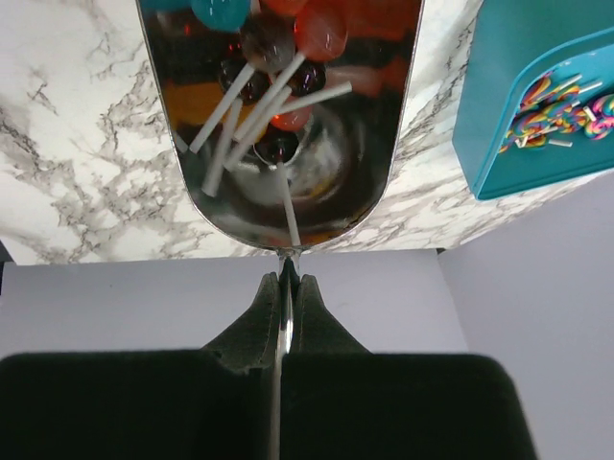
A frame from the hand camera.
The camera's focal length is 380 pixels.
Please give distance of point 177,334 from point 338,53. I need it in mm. Roughly 510 mm in a straight line.
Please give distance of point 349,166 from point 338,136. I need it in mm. Roughly 10 mm in a straight line.
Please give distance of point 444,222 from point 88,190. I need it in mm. Roughly 476 mm in a straight line.
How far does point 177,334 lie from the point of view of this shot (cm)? Point 177,334 sits about 52.5 cm away.
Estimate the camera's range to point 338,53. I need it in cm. I'd say 9.2 cm.
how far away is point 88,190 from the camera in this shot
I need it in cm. About 30.7 cm from the camera.
